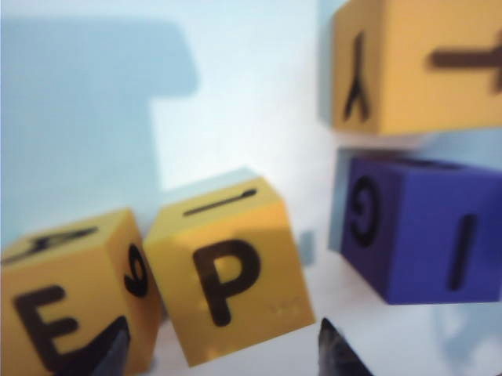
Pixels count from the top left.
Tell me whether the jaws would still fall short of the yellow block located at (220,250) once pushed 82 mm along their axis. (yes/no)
no
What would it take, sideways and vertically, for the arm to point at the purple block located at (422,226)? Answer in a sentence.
I'd say 69 mm to the right and 3 mm up.
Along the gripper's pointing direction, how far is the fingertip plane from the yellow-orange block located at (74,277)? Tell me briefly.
24 mm more.
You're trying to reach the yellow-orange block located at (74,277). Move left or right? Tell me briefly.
Confirmed: left.
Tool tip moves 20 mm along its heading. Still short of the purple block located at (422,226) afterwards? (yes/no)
yes
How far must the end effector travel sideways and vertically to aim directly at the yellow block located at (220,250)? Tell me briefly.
About 4 mm to the left and 1 mm up.
